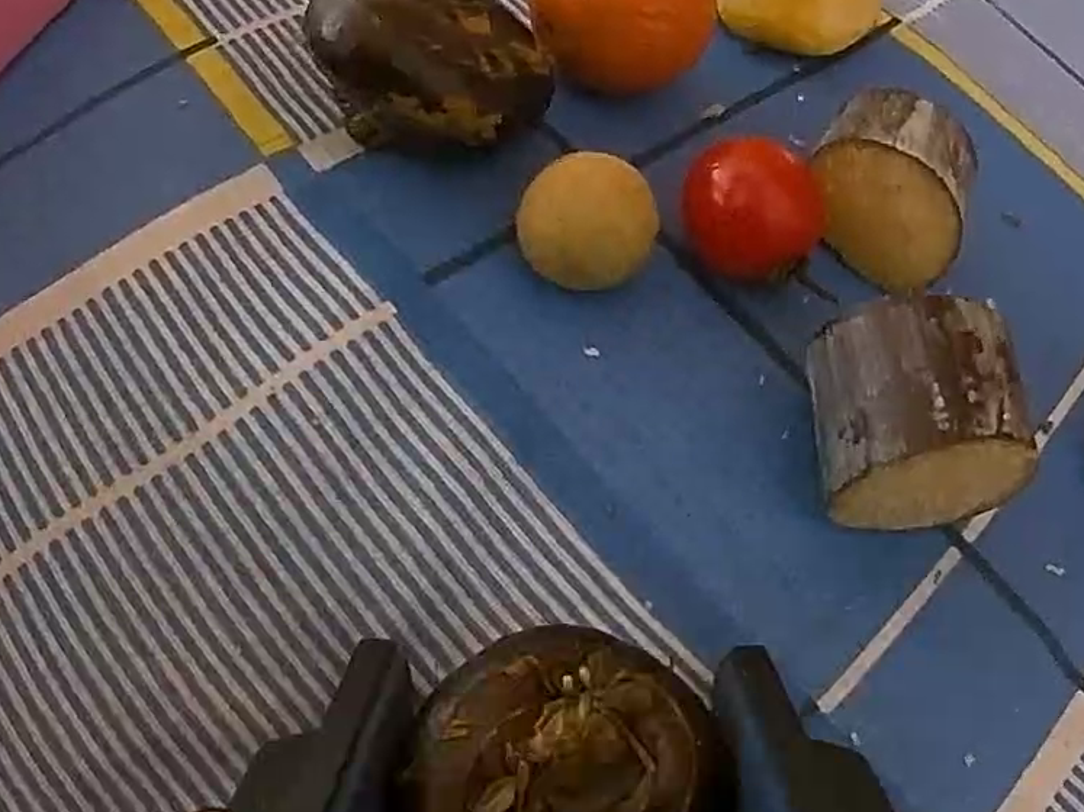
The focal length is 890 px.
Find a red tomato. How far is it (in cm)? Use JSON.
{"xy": [750, 206], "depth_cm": 15.0}
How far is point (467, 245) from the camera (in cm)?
15.8
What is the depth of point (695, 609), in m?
0.134
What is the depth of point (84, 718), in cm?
11.0
